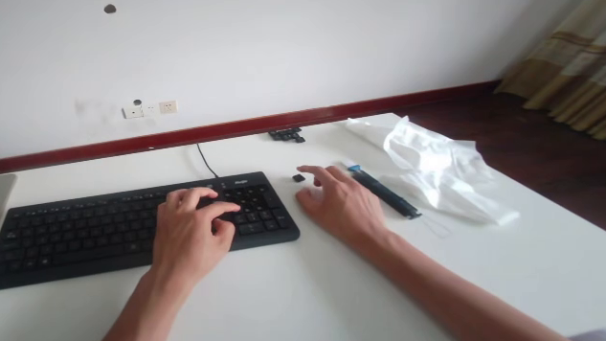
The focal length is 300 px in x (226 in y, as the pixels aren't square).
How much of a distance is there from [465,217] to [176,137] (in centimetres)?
131.5

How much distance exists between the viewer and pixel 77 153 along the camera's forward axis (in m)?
1.27

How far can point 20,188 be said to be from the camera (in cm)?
42.3

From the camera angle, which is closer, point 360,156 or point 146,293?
point 146,293

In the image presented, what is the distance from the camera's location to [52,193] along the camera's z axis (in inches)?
17.31

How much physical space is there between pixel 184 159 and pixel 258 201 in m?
0.17

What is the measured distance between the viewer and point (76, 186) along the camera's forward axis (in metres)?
0.46

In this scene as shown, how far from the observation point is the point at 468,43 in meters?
1.70

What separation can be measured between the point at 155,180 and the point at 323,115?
68.31 inches

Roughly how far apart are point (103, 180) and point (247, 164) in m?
0.28

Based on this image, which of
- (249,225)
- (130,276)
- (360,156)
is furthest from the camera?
(360,156)

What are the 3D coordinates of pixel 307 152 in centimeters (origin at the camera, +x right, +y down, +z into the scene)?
(0.9, -4.4, 62.1)

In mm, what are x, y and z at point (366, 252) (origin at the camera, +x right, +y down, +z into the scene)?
(66, 127, 464)

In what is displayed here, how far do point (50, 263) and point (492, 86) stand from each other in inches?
106.30

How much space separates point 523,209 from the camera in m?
0.59

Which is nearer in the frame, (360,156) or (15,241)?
(15,241)

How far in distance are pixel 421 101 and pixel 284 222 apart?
2060 millimetres

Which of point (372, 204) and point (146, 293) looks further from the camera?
point (372, 204)

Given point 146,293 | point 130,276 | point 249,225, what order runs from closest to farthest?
point 146,293 < point 130,276 < point 249,225

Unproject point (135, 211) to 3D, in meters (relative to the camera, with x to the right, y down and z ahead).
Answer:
(-0.244, 0.092, 0.429)

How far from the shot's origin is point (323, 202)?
488 millimetres

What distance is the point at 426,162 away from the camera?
63.7 centimetres

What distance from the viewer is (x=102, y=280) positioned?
0.35 m
